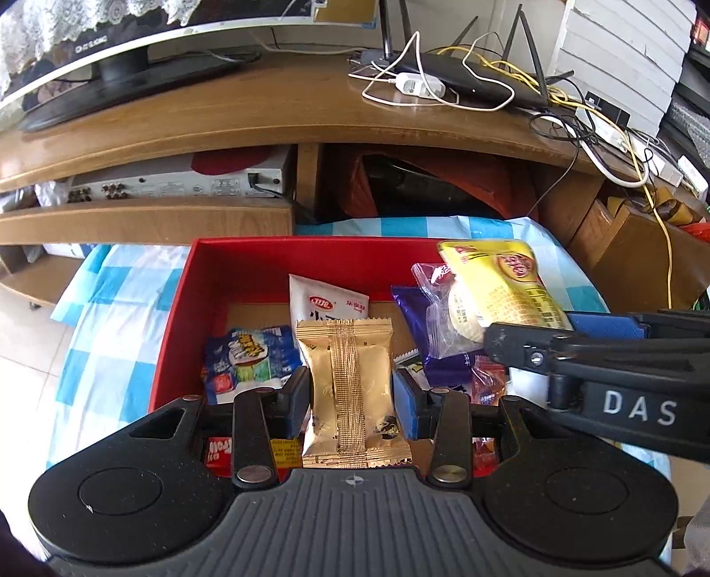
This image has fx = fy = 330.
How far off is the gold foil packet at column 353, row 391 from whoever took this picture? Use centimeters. about 14.6cm
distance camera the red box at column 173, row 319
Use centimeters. about 18.9cm
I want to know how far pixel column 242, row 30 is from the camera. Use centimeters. about 46.6cm
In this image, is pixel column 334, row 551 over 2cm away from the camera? yes
